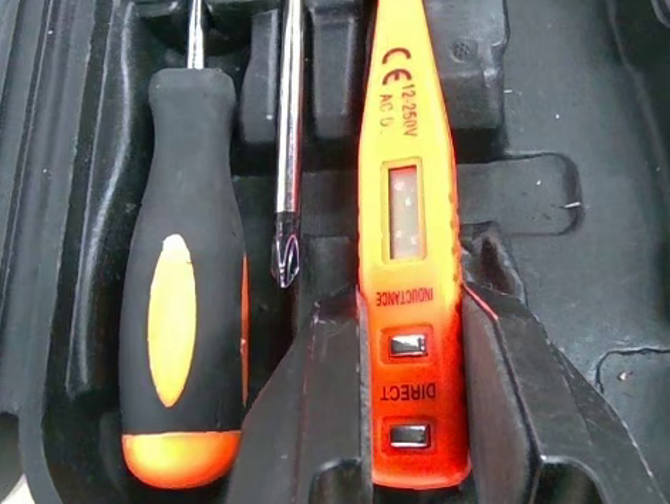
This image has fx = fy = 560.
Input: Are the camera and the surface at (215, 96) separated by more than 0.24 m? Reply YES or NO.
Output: NO
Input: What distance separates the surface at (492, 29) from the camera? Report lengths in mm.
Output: Approximately 115 mm.
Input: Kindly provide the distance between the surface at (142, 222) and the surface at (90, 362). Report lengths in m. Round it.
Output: My estimate is 0.03 m.
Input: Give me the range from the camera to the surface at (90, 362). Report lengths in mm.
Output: It's about 104 mm away.
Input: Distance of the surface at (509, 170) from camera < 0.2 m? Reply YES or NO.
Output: YES
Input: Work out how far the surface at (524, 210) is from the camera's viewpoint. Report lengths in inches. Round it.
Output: Somewhere near 5 in.
